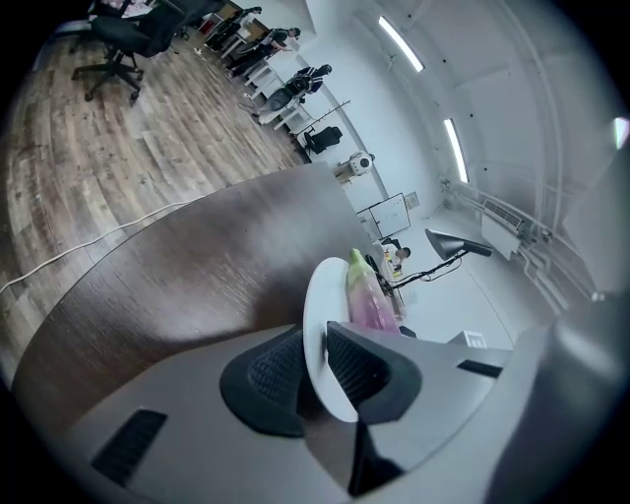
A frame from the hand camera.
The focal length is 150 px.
**Check if the spot at pixel 444,300 is closer to camera than the spot at pixel 441,184.**
Yes

**Point to the eggplant.**
366,296

**how much further back is the spot at pixel 208,173 compared to the spot at pixel 361,333
Report lengths in m. Just the number.**
0.84

